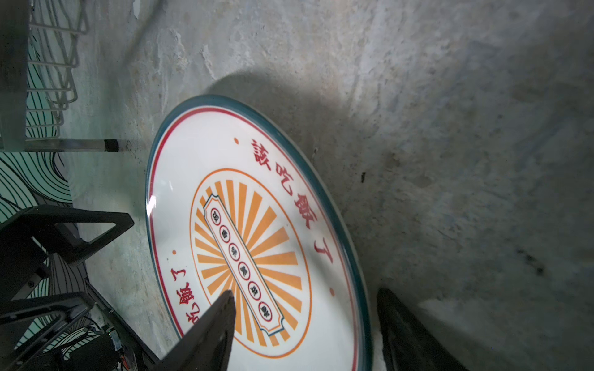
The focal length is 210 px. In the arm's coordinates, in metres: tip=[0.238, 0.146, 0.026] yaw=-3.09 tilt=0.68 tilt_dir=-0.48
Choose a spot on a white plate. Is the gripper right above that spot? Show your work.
White plate: at (246, 227)
Spot straight below the gripper: (319, 285)
Offset right in the picture ≈ -0.055 m
Offset up in the picture ≈ 0.017 m
Picture right, in the arm's axes = (cos(yaw), sin(yaw)) = (cos(-3.09), sin(-3.09)) = (-0.999, -0.052)
Picture up, in the arm's axes = (-sin(yaw), cos(yaw)) = (0.052, -0.999)
Move = offset right × picture right + offset up × picture up = -0.055 × (-0.999, -0.052) + 0.017 × (0.052, -0.999) = (0.056, -0.014) m
Target = tip + move = (0.238, 0.146) + (0.056, -0.014) = (0.294, 0.132) m
Length of the move = √(0.056² + (-0.014)²) = 0.058 m
Lined up (within 0.02 m)? 0.058 ≥ 0.02, so no
